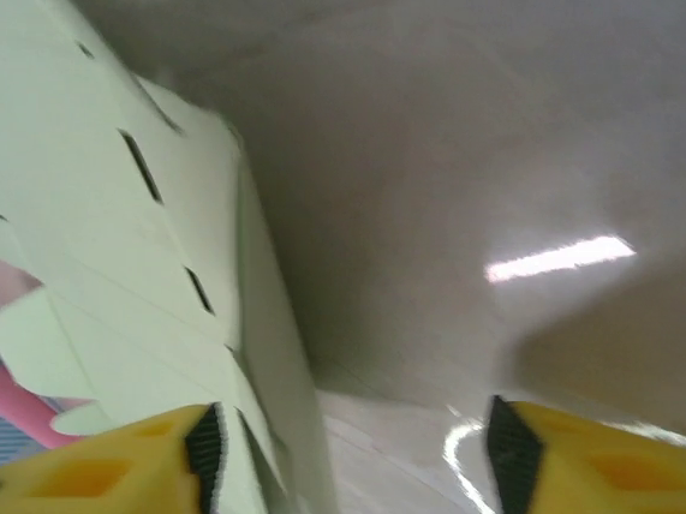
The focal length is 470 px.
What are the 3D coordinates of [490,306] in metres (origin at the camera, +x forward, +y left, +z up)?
(0.089, -0.028, -0.009)

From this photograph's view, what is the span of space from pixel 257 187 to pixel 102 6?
0.054 meters

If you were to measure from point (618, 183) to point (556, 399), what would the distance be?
0.047 m

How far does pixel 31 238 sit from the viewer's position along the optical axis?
220mm

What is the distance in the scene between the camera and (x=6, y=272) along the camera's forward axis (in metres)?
0.291

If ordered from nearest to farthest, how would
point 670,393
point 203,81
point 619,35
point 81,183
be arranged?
point 619,35 < point 670,393 < point 203,81 < point 81,183

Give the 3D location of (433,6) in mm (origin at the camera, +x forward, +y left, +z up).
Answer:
(66, -13, 35)

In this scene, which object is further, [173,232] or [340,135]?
[173,232]

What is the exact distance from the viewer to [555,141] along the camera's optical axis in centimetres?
6.6

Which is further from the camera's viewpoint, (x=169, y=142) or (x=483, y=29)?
(x=169, y=142)

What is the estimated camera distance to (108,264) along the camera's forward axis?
18.1cm

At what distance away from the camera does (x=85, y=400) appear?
0.344m

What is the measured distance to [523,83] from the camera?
6.4 cm

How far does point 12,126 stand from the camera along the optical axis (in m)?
0.162

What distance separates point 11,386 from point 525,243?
501 mm

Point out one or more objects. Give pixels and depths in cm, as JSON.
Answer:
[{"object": "box", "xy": [125, 272], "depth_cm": 17.5}]

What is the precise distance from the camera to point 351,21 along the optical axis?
7.4cm

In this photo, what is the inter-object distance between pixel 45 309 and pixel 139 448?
0.251 m
